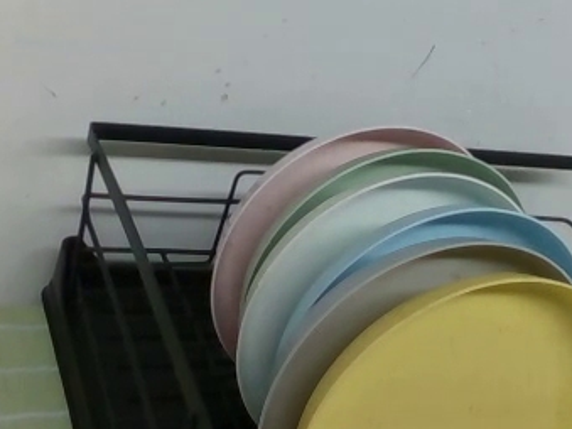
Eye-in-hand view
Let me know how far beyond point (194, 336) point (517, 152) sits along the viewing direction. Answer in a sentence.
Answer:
How much farther point (517, 152) is than point (194, 336) from the camera: 0.131 m.
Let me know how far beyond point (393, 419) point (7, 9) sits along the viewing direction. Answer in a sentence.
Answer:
How much farther point (7, 9) is than point (393, 419) from the camera: 0.119 m.
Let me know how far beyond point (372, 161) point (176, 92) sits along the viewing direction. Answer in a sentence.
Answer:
How much farther point (176, 92) is than point (372, 161) from the camera: 0.147 m.
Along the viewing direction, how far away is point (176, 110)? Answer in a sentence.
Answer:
The distance between the lens and point (176, 110) is 0.709 m.
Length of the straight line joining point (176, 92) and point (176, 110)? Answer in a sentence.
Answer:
Measured point to point, point (176, 92) and point (176, 110) are 0.014 m apart.
